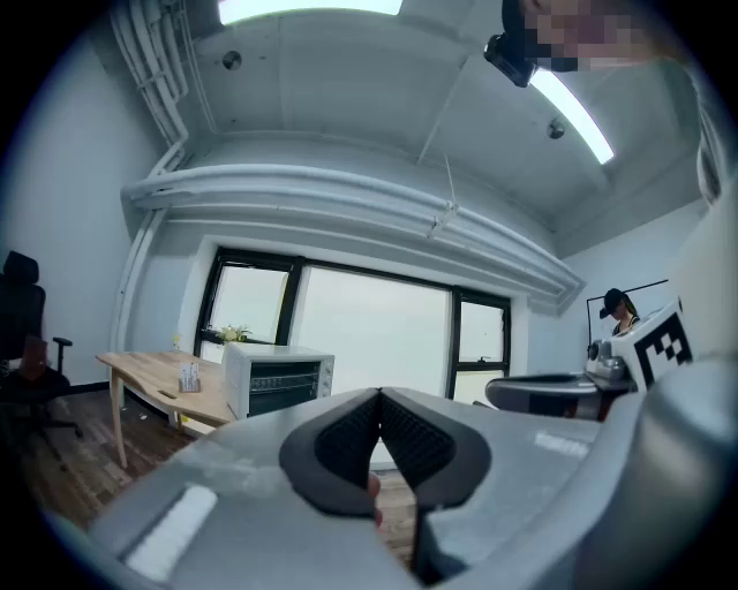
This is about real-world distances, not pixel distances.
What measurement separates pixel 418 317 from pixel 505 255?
1.067 metres

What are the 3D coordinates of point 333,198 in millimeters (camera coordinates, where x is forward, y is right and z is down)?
(1081, -272, -693)

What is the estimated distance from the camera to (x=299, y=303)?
1524 millimetres

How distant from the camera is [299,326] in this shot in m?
1.507

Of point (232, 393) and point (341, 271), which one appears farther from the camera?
point (341, 271)

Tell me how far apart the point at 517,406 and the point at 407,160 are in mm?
2168

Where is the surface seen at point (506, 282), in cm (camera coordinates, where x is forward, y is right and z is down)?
(169.1, 151.5, -18.8)

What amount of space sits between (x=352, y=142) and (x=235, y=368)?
220.3cm

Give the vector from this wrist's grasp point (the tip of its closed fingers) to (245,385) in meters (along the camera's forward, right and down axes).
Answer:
(0.341, -0.421, 0.224)

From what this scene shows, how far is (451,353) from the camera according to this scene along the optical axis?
1.676m

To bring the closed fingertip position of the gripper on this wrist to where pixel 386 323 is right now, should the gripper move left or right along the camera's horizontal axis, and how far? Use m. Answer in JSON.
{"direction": "right", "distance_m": 0.122}

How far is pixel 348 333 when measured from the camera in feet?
5.195

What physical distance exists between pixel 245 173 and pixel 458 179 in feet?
6.743

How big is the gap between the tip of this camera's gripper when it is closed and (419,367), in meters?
1.728

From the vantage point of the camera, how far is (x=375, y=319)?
165.4 centimetres

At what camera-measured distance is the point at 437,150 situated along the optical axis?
1.492 metres

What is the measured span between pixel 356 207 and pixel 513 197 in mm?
2280

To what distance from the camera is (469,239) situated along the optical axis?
1290mm

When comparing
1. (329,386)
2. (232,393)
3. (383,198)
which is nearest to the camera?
(232,393)

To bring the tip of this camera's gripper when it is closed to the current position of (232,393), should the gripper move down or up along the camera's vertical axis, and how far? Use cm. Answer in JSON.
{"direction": "down", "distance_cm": 29.9}

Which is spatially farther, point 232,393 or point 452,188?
point 452,188

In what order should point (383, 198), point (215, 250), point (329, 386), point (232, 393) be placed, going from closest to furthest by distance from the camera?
1. point (232, 393)
2. point (329, 386)
3. point (383, 198)
4. point (215, 250)

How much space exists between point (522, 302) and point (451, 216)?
157.5 cm

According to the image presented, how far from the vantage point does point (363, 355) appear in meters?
1.572

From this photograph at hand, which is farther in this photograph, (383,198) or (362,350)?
(362,350)

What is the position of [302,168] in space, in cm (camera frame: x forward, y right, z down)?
(86.1, -42.6, -79.0)

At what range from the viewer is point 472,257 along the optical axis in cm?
159.3
